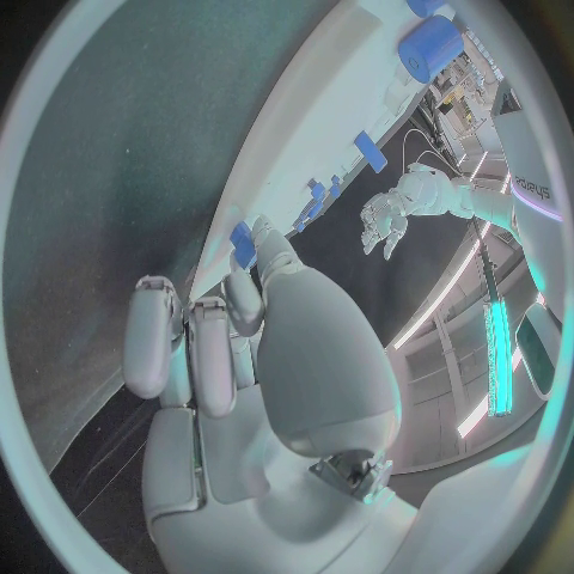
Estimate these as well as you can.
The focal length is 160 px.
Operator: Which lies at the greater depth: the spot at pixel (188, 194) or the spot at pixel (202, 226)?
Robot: The spot at pixel (202, 226)
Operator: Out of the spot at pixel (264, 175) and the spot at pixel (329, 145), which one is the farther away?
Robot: The spot at pixel (329, 145)
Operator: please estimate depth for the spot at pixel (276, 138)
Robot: Roughly 0.064 meters
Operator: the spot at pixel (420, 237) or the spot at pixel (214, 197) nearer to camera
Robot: The spot at pixel (214, 197)
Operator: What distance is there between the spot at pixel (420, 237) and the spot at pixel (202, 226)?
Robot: Roughly 1.484 meters
